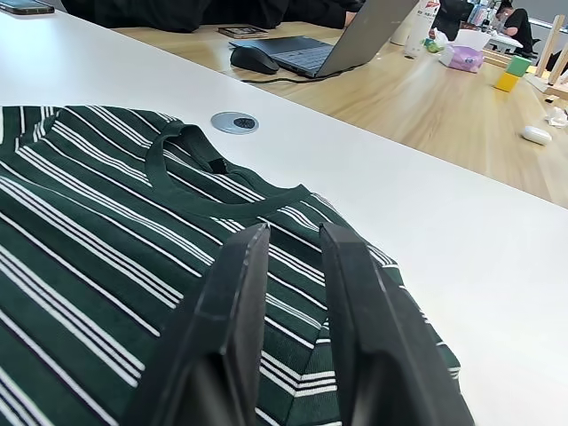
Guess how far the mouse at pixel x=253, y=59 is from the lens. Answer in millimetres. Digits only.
528
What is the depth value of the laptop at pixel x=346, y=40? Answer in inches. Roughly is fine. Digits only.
21
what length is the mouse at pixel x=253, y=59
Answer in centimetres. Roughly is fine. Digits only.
9
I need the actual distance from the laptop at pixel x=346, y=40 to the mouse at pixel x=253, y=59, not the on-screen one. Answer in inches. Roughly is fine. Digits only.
7
